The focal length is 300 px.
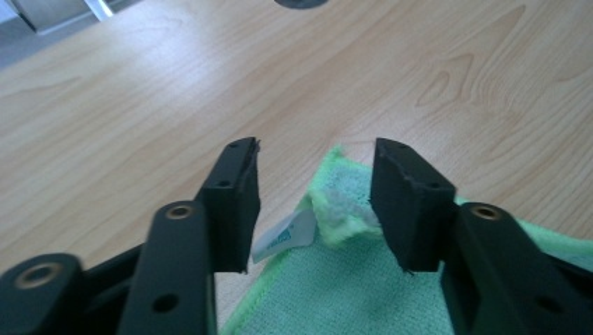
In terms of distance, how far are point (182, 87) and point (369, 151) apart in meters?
0.127

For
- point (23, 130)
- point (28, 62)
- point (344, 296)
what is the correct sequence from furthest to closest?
1. point (28, 62)
2. point (23, 130)
3. point (344, 296)

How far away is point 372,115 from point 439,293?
10.1 centimetres

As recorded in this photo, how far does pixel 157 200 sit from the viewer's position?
0.519 feet

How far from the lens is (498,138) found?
0.169 metres

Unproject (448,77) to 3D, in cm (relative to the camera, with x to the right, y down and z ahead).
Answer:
(9.8, -5.7, 19.3)

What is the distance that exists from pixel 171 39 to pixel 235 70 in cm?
6.2

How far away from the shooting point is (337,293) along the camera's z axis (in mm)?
131

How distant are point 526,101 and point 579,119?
0.028 meters

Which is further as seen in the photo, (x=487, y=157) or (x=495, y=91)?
(x=495, y=91)

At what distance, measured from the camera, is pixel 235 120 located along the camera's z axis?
0.182m

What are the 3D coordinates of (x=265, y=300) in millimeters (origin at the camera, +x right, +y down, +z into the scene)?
(-13, 58, 131)

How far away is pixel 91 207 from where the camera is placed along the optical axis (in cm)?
15.7

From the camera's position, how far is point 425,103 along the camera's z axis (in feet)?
0.601

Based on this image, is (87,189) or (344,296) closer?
(344,296)

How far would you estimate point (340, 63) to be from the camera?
203 millimetres

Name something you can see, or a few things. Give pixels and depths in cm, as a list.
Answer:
- cloth (336, 210): 14.2 cm
- white tag (284, 237): 13.5 cm

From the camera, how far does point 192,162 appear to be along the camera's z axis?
169 millimetres
